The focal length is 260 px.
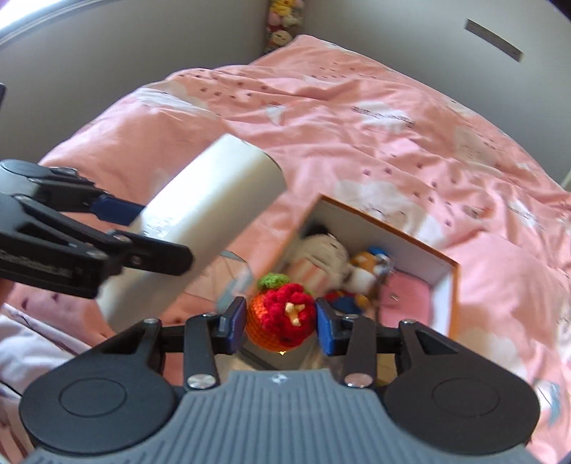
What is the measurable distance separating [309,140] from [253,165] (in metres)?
0.408

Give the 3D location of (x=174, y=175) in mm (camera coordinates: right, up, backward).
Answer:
(-183, 113, -431)

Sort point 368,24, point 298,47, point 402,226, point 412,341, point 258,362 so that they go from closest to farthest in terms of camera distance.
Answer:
point 412,341, point 258,362, point 402,226, point 298,47, point 368,24

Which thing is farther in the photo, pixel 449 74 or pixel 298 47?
pixel 449 74

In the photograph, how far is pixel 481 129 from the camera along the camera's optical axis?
0.750 meters

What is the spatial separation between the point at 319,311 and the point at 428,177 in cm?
55.9

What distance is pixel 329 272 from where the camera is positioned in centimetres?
33.1

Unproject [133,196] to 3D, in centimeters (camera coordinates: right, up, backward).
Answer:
(-21.9, 6.6, -35.6)

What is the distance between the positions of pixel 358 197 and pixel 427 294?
0.208 meters

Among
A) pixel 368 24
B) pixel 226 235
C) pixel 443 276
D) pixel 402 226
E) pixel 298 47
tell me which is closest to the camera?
pixel 226 235

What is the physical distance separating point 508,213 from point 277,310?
0.722m

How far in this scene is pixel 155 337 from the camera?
7.6 centimetres

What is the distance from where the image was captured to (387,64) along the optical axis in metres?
1.513

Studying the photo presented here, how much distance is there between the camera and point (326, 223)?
1.196ft

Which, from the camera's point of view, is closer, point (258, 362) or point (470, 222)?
point (258, 362)

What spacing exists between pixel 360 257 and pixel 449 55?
6.057 feet

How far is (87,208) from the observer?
0.500 ft

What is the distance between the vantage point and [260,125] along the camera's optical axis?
55.9 cm

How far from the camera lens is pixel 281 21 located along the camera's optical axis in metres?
1.519

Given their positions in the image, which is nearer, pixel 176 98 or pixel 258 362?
pixel 258 362

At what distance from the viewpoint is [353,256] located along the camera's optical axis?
1.233ft

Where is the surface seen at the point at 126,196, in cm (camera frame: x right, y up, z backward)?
(-22.4, 6.4, -34.3)

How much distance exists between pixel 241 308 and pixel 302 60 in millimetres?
1051
